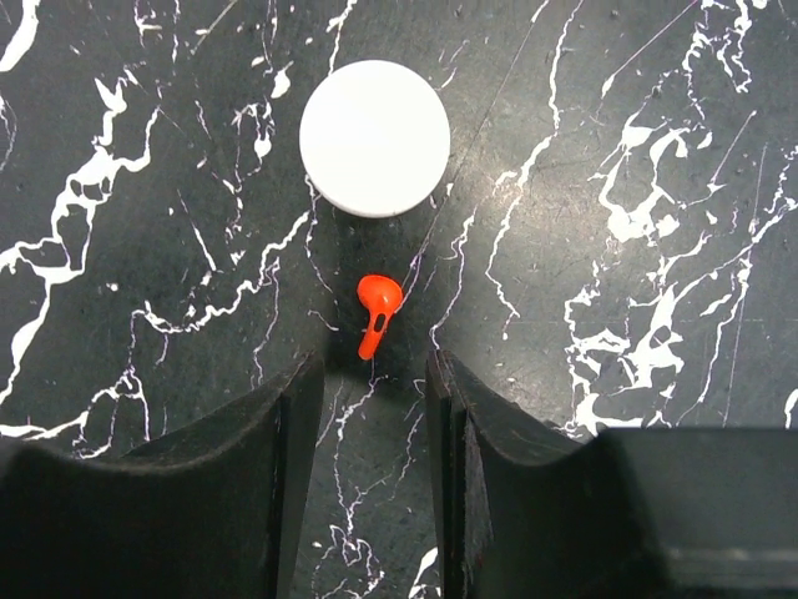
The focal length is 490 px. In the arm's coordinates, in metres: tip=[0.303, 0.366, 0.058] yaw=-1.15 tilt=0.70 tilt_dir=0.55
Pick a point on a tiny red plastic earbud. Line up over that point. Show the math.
Tiny red plastic earbud: pixel (380, 293)
Spot straight below the gripper: (386, 329)
Gap right in the picture ≈ -0.001 m
Gap up in the picture ≈ 0.014 m
Picture right, in the arm's axes = (cos(yaw), sin(yaw)) = (cos(-1.15), sin(-1.15)) = (0.408, -0.913)
Picture up, in the arm's axes = (-sin(yaw), cos(yaw)) = (0.913, 0.408)
Move = gap right × picture right + gap up × picture up = -0.001 × (0.408, -0.913) + 0.014 × (0.913, 0.408) = (0.012, 0.007) m
Target = tip + move = (0.303, 0.366) + (0.012, 0.007) = (0.315, 0.373) m
Length of the move = √(0.012² + 0.007²) = 0.014 m
Lined up before the move (within 0.02 m)? 0.014 < 0.02, so yes
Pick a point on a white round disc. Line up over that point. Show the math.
White round disc: pixel (375, 124)
Spot straight below the gripper: (386, 329)
Gap right in the picture ≈ -0.002 m
Gap up in the picture ≈ 0.072 m
Picture right, in the arm's axes = (cos(yaw), sin(yaw)) = (cos(-1.15), sin(-1.15)) = (0.408, -0.913)
Picture up, in the arm's axes = (-sin(yaw), cos(yaw)) = (0.913, 0.408)
Move = gap right × picture right + gap up × picture up = -0.002 × (0.408, -0.913) + 0.072 × (0.913, 0.408) = (0.065, 0.031) m
Target = tip + move = (0.303, 0.366) + (0.065, 0.031) = (0.368, 0.397) m
Length of the move = √(0.065² + 0.031²) = 0.072 m
Lined up before the move (within 0.02 m)? 0.072 ≥ 0.02, so no
